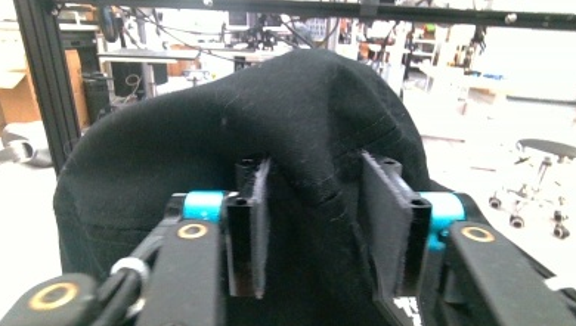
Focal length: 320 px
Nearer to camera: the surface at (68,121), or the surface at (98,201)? surface at (98,201)
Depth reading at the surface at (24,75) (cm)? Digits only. 230.3
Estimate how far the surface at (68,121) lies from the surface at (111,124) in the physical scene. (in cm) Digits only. 126.7
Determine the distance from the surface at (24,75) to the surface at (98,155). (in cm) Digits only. 295.7
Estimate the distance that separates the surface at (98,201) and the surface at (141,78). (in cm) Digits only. 379.7
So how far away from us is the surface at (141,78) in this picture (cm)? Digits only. 345.8
